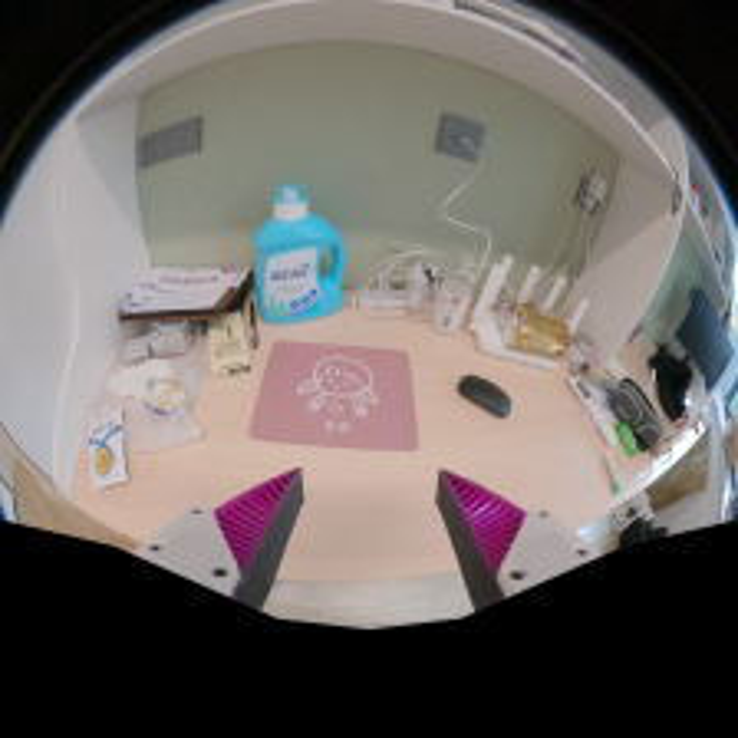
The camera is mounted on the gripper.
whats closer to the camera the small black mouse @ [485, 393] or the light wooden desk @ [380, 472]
The light wooden desk.

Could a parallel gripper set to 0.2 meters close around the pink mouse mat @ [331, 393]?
No.

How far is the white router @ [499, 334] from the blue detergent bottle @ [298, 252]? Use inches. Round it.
18 inches.

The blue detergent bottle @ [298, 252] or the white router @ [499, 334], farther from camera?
The white router.

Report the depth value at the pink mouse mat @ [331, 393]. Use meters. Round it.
0.48 meters.

